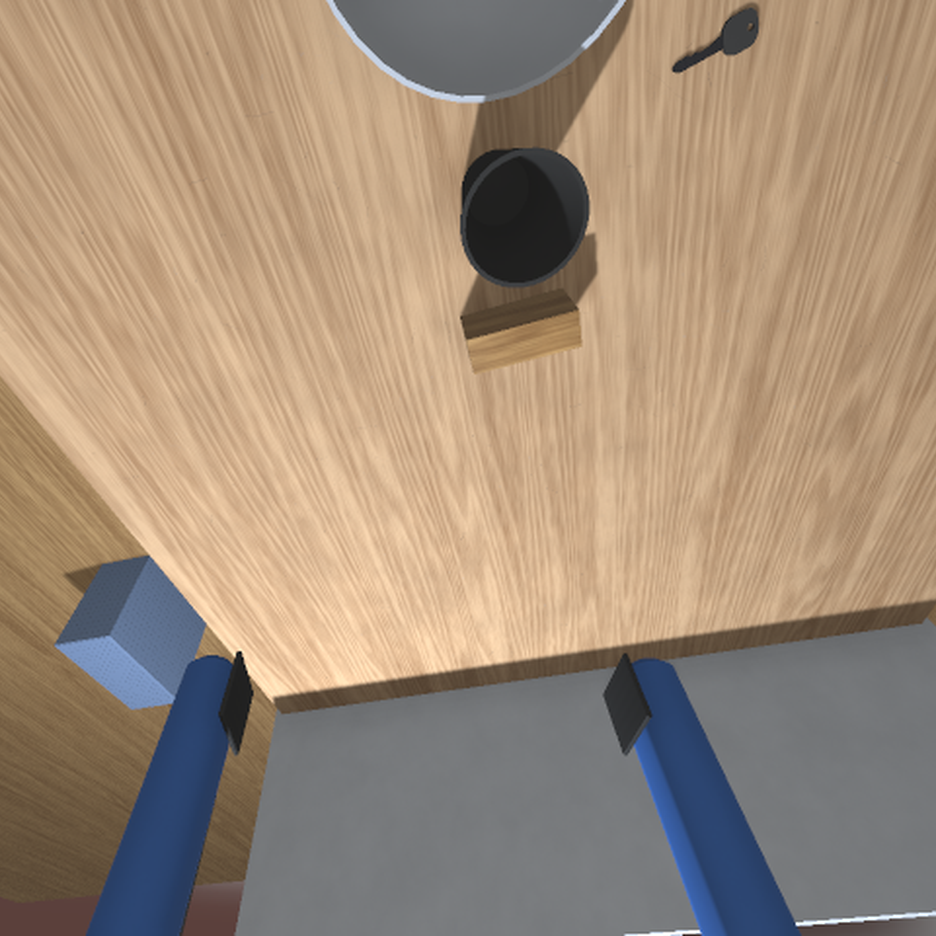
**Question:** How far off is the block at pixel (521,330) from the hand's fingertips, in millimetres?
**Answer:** roughly 314 mm

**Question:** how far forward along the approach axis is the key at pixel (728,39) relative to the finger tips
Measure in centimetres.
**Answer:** roughly 34.3 cm

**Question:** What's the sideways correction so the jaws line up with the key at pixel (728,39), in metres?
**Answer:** 0.200 m right

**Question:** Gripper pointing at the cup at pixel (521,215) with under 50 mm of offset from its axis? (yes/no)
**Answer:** no

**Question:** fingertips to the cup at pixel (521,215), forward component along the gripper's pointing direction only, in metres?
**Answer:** roughly 0.336 m

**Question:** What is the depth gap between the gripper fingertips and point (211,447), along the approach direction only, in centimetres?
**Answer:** roughly 35.0 cm

